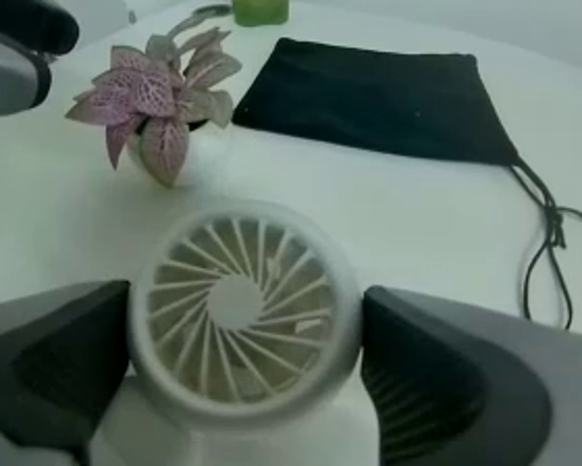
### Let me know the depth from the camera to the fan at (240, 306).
Roughly 8.4 centimetres.

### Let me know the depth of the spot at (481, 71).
Roughly 26.7 centimetres.

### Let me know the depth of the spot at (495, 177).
Roughly 18.9 centimetres.

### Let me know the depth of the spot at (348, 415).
Roughly 12.4 centimetres.

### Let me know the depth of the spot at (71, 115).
Roughly 12.3 centimetres.

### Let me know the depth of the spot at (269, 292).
Roughly 8.6 centimetres.

